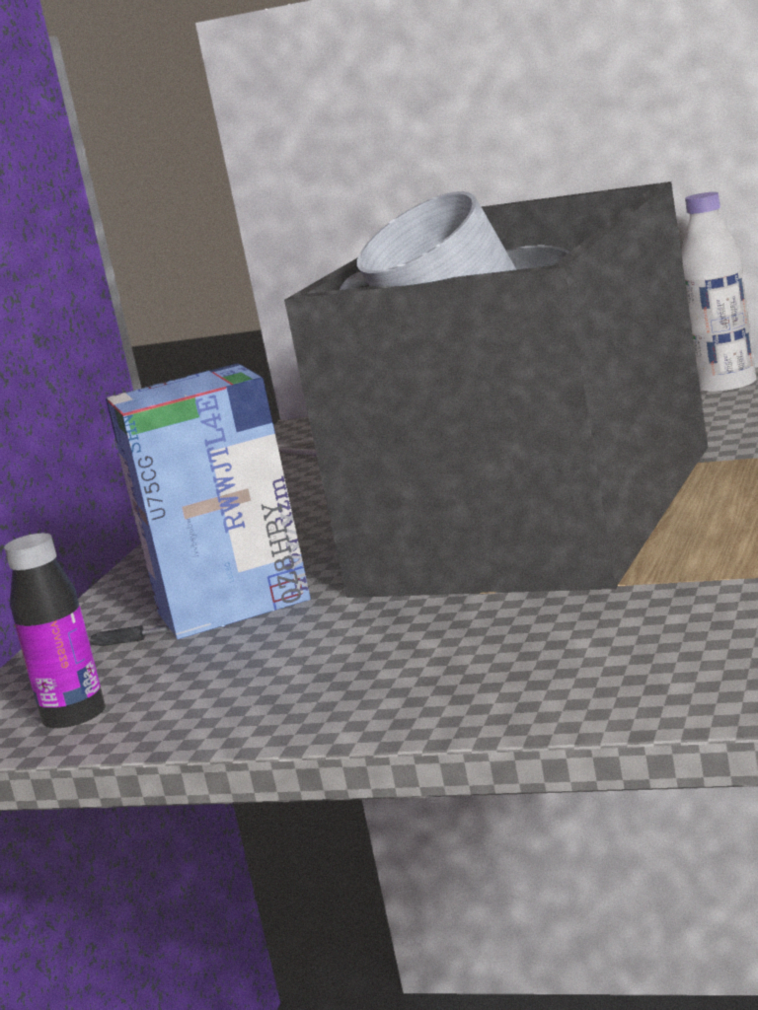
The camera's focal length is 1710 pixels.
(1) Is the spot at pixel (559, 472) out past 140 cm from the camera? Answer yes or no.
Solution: no
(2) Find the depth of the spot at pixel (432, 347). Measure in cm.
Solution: 113.0
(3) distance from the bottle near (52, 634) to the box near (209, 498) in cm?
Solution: 16.9
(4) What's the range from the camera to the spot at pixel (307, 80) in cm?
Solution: 166.9
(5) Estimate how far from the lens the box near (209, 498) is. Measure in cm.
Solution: 119.1
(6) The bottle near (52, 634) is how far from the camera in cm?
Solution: 107.5
